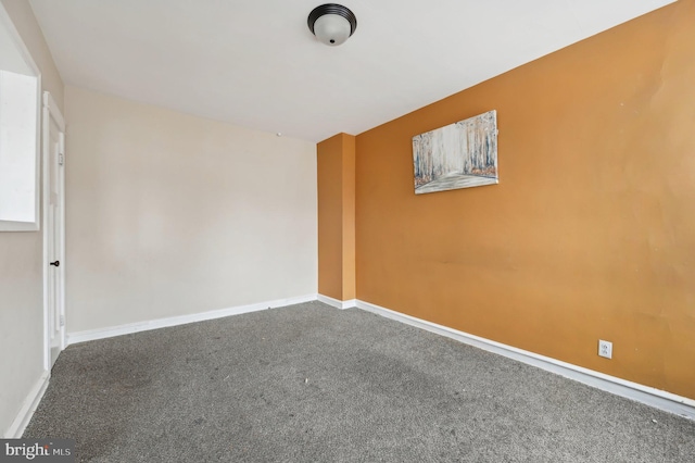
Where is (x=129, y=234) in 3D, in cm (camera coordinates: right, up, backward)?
(-239, -3, -312)

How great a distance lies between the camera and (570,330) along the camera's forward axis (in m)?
2.20

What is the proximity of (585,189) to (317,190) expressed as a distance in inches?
132

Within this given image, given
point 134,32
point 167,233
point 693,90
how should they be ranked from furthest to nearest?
point 167,233 → point 134,32 → point 693,90

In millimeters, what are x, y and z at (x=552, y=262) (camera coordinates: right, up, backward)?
(1659, -251, -2301)

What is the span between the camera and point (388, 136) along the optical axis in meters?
3.72

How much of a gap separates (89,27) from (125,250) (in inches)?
81.0

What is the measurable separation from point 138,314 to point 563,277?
164 inches

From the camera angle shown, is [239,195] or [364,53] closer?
[364,53]

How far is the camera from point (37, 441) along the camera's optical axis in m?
1.46

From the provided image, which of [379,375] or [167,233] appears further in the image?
[167,233]

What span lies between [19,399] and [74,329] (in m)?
1.53

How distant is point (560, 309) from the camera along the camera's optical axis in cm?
225

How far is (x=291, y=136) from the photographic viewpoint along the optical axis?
4.26 metres

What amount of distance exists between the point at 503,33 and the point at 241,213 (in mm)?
3361

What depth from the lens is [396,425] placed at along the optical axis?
64.9 inches

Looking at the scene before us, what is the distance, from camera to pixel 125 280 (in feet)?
10.2

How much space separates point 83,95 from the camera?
2.88 meters

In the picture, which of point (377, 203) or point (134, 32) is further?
point (377, 203)

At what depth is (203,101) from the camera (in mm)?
3127

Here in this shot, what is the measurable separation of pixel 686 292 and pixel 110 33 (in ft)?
13.9

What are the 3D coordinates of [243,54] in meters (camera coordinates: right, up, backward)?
(-0.85, 1.44, -2.32)

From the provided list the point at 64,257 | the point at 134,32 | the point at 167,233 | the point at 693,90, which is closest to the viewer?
the point at 693,90
